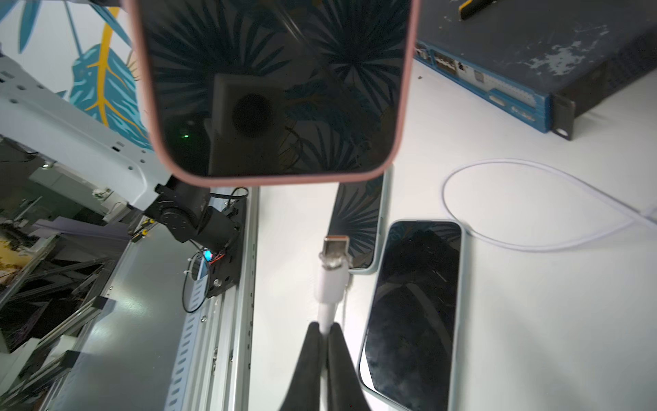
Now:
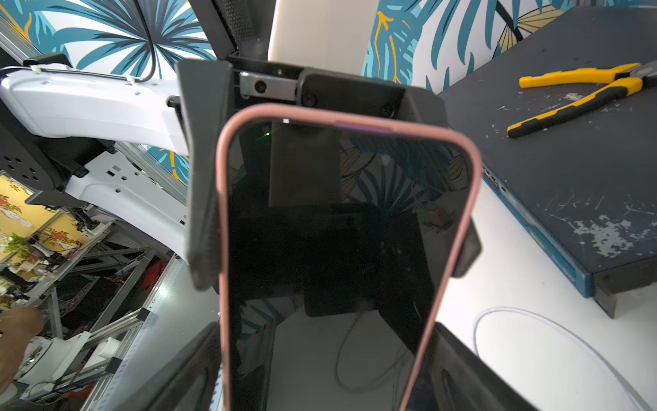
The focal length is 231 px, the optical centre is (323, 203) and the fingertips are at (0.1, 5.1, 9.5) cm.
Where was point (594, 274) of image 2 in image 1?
[552, 93]
